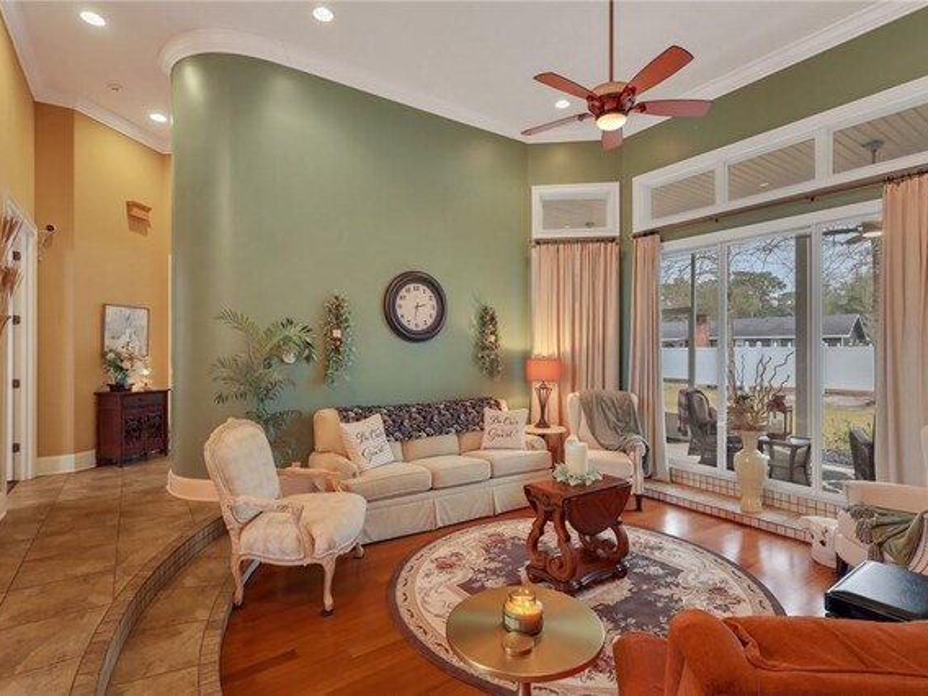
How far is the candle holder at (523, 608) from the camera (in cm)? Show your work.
Edges: (523, 586), (523, 635)
Actual span ≈ 18.2 cm
Apparent span = 635 − 586 = 49 px
Focal length ≈ 500 px
Distance from the camera = focal length × actual span / apparent span = 500 × 18.2 / 49 = 185.7 cm
